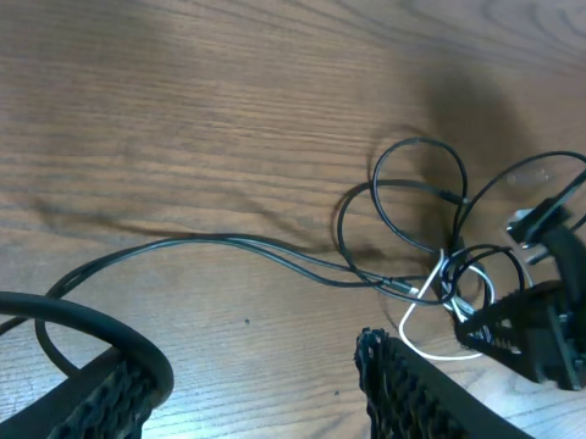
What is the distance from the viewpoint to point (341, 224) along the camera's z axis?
39.4 centimetres

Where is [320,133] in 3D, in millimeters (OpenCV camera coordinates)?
(26, -84, 392)

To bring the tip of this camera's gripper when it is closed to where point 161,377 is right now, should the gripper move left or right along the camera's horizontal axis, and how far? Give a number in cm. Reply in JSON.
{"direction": "left", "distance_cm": 2.0}

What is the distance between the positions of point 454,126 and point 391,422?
0.472 meters

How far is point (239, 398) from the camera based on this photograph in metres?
0.336

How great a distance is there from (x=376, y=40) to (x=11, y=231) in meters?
0.390

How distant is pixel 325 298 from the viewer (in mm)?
383

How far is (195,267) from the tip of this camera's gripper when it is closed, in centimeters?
24.2

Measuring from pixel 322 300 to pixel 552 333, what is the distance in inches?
7.07

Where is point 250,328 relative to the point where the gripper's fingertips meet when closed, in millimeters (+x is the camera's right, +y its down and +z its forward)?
(-30, 62, 250)

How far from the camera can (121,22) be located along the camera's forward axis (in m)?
0.309

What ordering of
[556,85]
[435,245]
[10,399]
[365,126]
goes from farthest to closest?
[556,85], [435,245], [365,126], [10,399]

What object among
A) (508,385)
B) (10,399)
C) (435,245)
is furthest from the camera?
(508,385)

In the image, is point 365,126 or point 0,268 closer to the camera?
point 0,268

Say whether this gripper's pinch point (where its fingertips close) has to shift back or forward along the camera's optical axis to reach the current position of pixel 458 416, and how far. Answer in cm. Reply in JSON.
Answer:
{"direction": "back", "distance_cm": 3.3}

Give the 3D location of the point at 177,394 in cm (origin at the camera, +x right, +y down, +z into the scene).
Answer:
(-9.3, 14.1, 31.2)

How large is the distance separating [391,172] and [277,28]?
186 mm

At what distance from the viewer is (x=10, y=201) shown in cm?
26.5

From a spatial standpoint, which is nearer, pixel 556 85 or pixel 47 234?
pixel 47 234

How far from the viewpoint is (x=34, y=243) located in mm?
271

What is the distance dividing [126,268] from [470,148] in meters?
0.413

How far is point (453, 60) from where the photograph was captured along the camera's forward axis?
1.604ft

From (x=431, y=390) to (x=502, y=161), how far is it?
52.1 cm

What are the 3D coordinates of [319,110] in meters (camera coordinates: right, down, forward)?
(0.025, -0.108, 0.393)

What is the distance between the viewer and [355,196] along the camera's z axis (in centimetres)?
40.7

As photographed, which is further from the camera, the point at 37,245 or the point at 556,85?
the point at 556,85

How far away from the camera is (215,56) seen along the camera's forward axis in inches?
13.61
